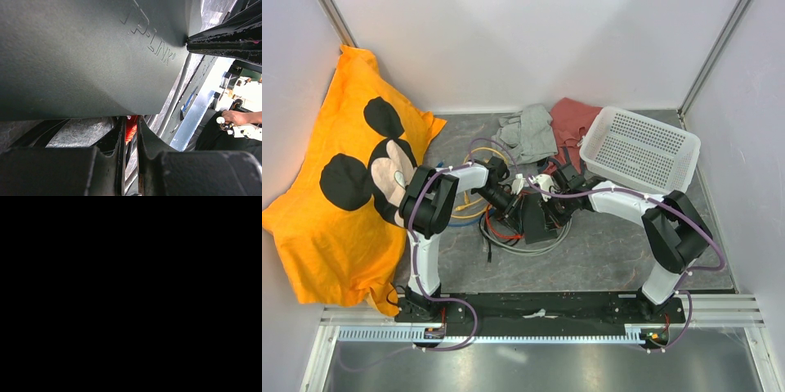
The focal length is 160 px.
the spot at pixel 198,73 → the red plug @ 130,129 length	25.6cm
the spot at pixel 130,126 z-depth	13.8cm
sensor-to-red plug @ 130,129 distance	13.8cm
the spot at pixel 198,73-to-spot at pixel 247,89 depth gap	355.8cm
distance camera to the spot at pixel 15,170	3.1cm
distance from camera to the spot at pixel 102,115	8.7cm
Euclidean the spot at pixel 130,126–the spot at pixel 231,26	10.8cm
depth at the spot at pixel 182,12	10.6cm
